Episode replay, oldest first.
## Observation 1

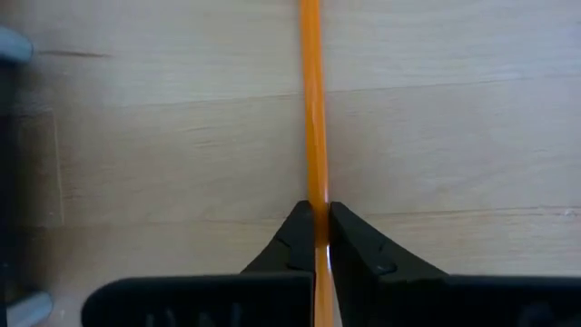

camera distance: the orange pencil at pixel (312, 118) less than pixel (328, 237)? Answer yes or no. no
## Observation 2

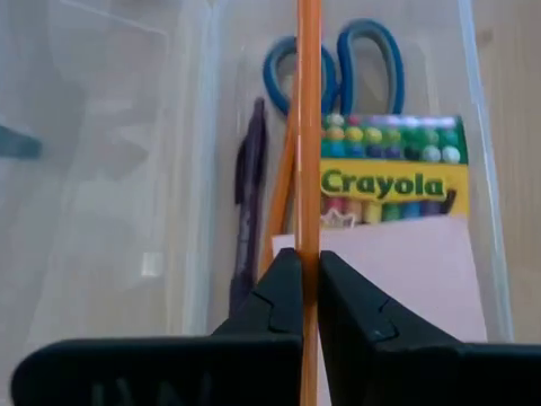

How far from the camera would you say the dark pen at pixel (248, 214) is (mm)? 195 mm
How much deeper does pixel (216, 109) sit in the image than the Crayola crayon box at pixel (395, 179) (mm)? 65 mm
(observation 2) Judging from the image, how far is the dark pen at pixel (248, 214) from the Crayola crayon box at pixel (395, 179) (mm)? 79 mm
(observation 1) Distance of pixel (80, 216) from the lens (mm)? 120 mm
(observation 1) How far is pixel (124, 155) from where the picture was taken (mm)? 118 mm
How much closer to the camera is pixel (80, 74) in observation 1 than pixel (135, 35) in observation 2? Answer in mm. 119 mm
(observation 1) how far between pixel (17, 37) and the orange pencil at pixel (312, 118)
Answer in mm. 122 mm
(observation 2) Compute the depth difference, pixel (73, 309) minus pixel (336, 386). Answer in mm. 122 mm
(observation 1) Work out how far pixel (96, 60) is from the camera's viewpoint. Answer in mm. 117 mm
